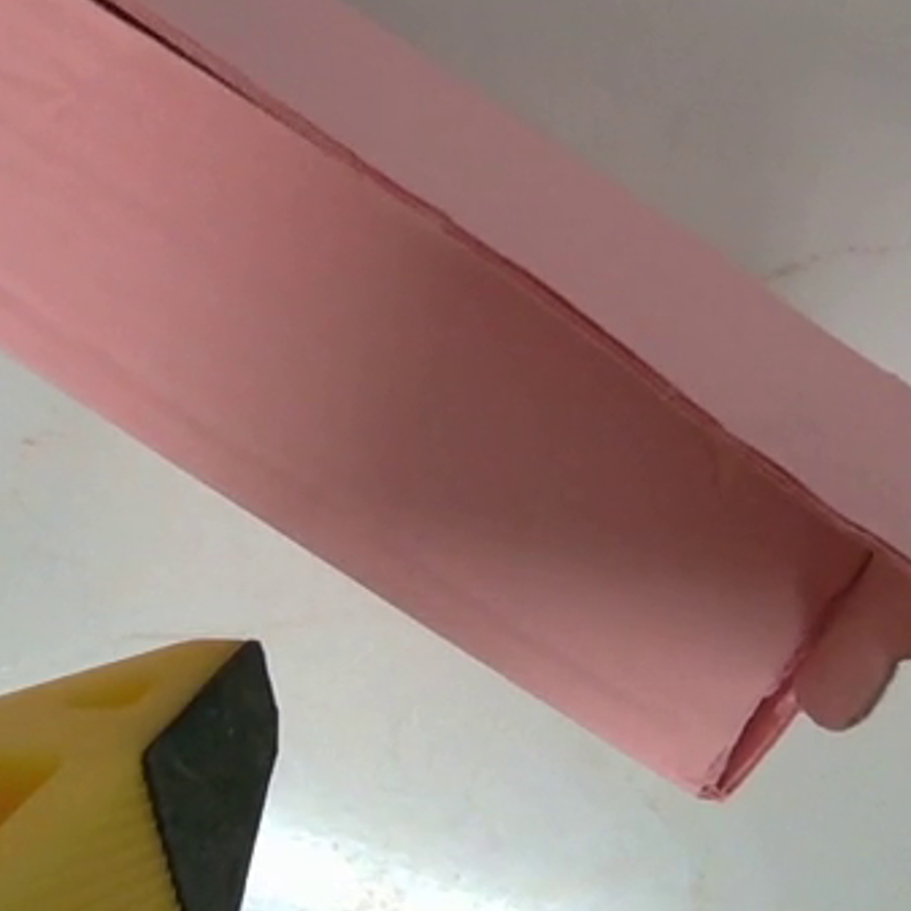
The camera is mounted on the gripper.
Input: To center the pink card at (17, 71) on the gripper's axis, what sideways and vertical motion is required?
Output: 6.6 cm left and 4.4 cm up
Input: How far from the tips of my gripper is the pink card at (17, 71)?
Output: 9.3 cm
